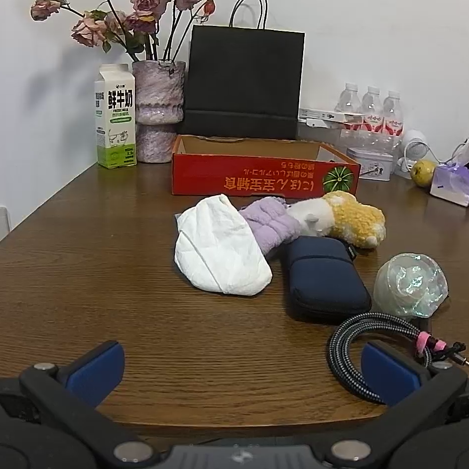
**Question:** What depth would a depth sensor at the camera report for the white cloth? A rough figure will do.
**Answer:** 35 centimeters

**Question:** What distance separates the red cardboard box from the camera? A rough figure will do.
**Answer:** 59 centimeters

**Question:** Teleop here, how wide is the white cloth so I can set the jaws? A rough figure will do.
**Answer:** 8 centimeters

